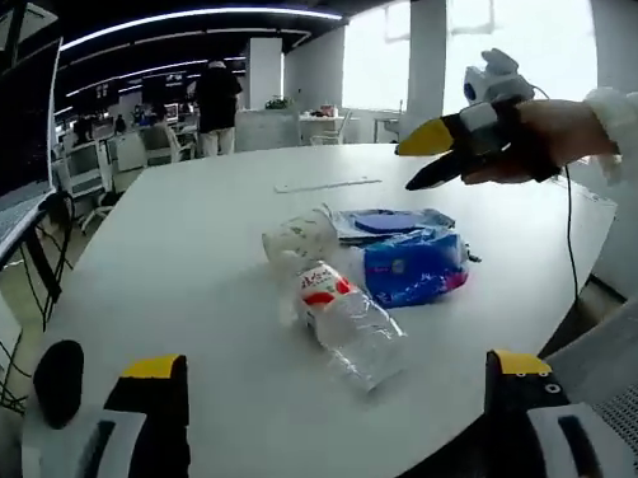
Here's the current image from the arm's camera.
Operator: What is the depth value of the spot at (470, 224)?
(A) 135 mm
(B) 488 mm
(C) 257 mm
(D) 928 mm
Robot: (B) 488 mm
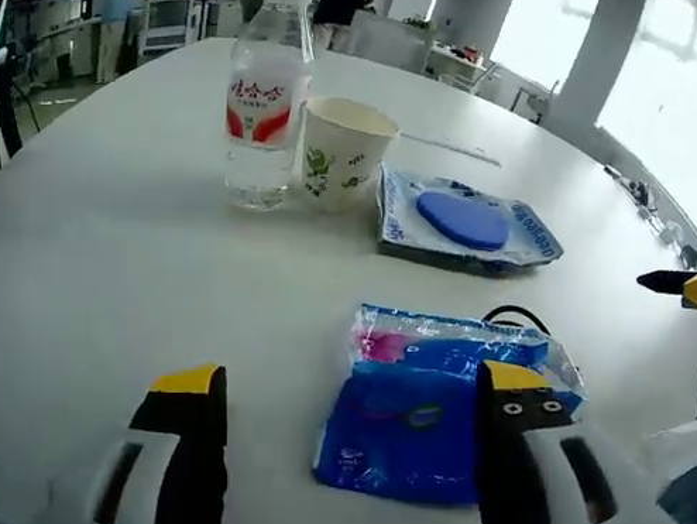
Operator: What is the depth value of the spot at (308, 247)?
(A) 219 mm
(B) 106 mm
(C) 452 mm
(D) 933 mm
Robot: (A) 219 mm
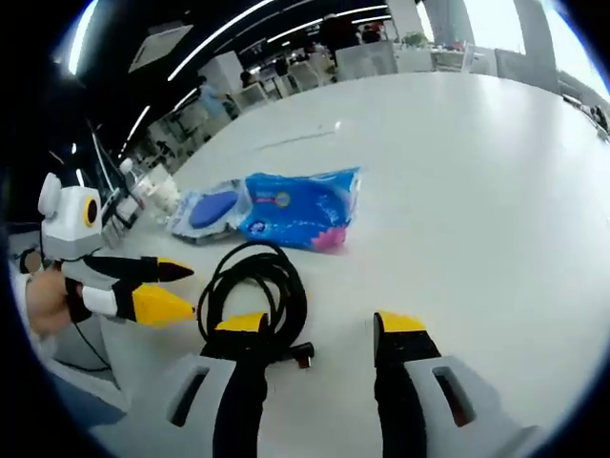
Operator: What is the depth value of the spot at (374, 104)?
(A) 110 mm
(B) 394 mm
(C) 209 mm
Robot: (B) 394 mm
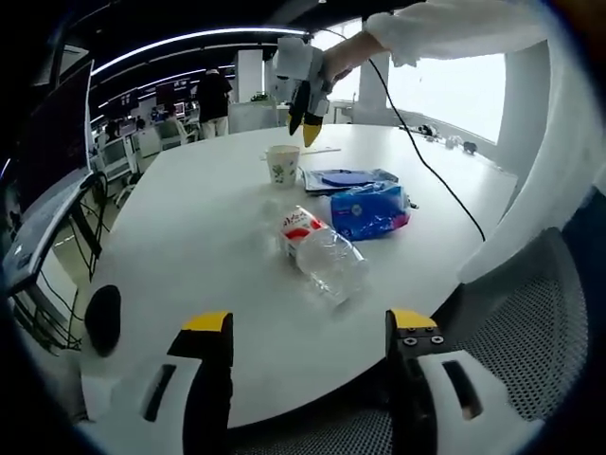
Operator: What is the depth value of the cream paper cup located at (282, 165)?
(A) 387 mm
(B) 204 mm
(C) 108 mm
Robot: (A) 387 mm
